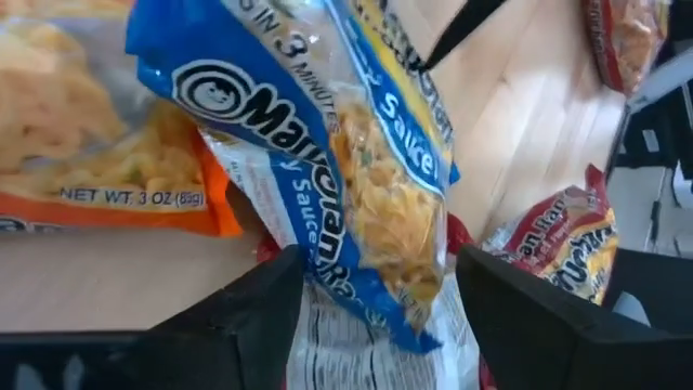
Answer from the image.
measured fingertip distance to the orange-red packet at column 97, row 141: 0.081 metres.
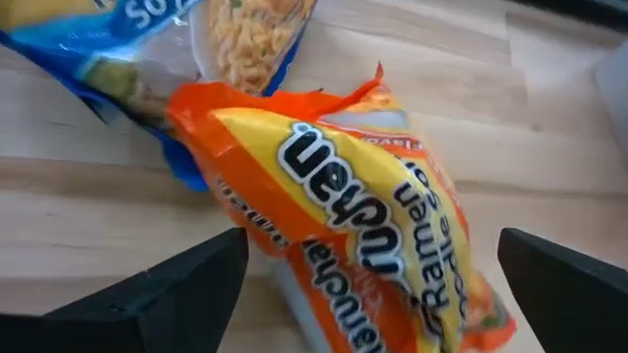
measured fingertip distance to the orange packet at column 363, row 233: 0.009 metres.
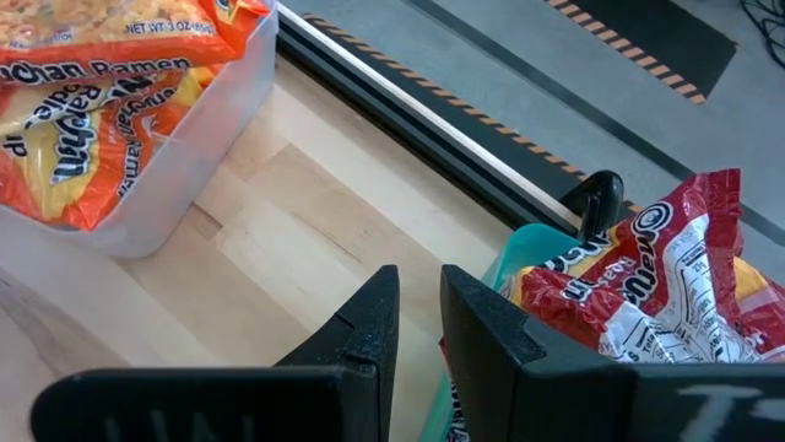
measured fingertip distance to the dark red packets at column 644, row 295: 0.074 metres.
